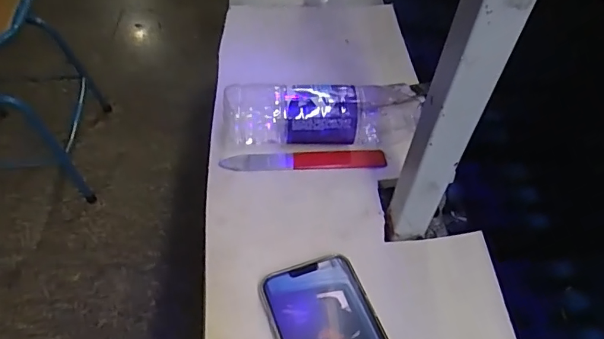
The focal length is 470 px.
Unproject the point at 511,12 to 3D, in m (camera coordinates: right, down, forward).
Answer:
(0.116, -0.087, 0.263)

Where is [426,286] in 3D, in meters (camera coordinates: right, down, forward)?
(0.107, 0.101, 0.408)

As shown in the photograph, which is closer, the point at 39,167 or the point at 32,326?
the point at 32,326

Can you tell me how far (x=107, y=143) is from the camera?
148.0 centimetres

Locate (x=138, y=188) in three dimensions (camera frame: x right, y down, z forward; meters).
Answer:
(-0.476, 0.054, 1.380)

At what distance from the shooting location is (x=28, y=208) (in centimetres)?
132.4

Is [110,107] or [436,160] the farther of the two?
[110,107]

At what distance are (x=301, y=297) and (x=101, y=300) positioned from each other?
921mm

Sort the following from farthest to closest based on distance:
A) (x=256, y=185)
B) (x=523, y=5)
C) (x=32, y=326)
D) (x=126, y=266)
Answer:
(x=126, y=266) > (x=32, y=326) > (x=256, y=185) > (x=523, y=5)

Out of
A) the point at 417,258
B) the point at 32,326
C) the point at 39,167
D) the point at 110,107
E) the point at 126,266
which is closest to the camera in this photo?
the point at 417,258

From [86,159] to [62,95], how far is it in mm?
390

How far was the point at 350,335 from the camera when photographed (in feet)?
1.211

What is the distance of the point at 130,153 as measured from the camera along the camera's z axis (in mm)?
1486

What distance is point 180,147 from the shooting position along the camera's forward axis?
1.475 m

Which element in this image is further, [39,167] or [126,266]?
[39,167]

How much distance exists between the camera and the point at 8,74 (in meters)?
1.414

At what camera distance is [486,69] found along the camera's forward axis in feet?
0.966

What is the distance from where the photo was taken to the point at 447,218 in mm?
546

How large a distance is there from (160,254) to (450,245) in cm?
97.1

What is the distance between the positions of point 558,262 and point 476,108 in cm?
30.8

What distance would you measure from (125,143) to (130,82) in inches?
17.97

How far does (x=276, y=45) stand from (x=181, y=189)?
81.2 centimetres

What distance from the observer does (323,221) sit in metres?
0.438
